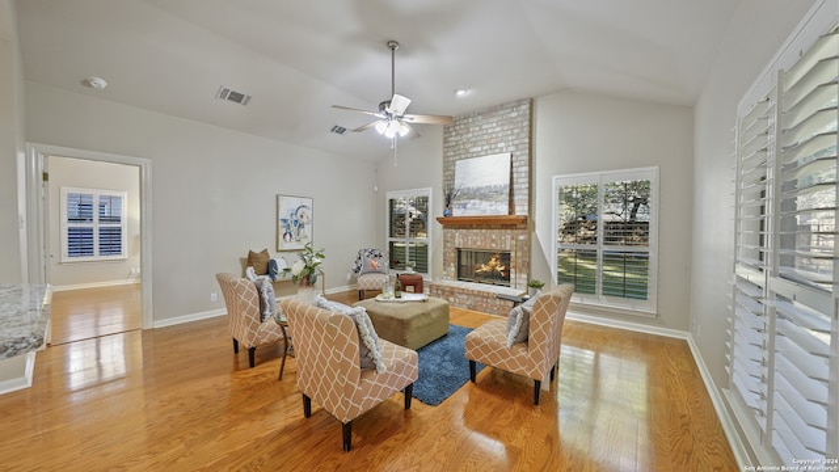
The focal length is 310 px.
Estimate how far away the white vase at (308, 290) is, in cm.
280.6
